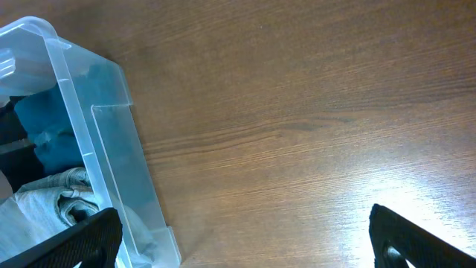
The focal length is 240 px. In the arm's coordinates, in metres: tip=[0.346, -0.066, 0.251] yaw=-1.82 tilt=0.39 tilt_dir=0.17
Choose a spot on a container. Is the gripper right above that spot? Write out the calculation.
Container: at (43, 60)
Spot straight below the gripper: (267, 144)
Error right in the image ≈ -0.286 m
Error up in the image ≈ 0.113 m
Image right, in the arm's axes = (cos(yaw), sin(yaw)) = (cos(-1.82), sin(-1.82)) = (-0.247, -0.969)
Image up, in the arm's axes = (-sin(yaw), cos(yaw)) = (0.969, -0.247)
Move = error right * image right + error up * image up = -0.286 * (-0.247, -0.969) + 0.113 * (0.969, -0.247) = (0.180, 0.249) m
New position = tip + move = (0.346, -0.066) + (0.180, 0.249) = (0.526, 0.183) m
Length of the move = sqrt(0.180^2 + 0.249^2) = 0.307 m
Lined up (within 0.02 m)? 0.307 >= 0.02, so no
